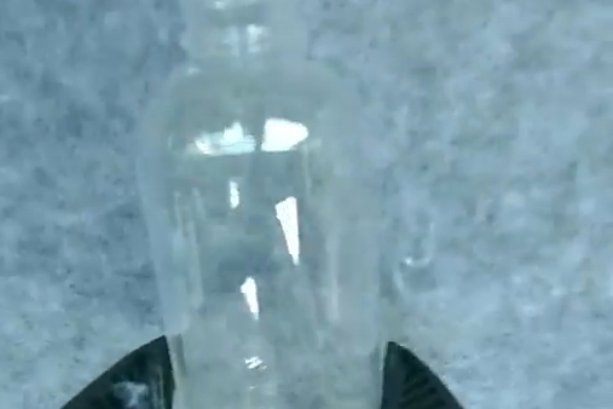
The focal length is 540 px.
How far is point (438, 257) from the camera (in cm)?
12.2
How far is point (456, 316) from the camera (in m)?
0.128
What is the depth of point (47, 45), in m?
0.108
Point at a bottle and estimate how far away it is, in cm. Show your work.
Location: (262, 199)
Edges: (153, 254), (379, 253)
Size in the image = √((379 - 153)² + (254 - 253)²) = 226 px
Physical size ≈ 5.1 cm
Depth = focal length · physical size / size in the image = 540 · 5.1 / 226 = 12.2 cm
